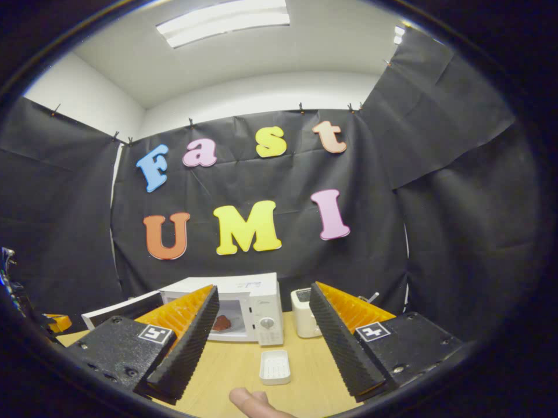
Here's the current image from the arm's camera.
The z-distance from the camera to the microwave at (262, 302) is 48.9 cm.
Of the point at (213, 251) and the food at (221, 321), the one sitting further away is the point at (213, 251).
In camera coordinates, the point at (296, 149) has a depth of 115.4 cm.
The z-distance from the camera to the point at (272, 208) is 106.7 cm.
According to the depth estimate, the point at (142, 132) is 156.3 cm from the camera.
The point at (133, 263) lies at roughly 85.4 cm from the camera.
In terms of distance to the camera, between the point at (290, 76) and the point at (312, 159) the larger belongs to the point at (290, 76).
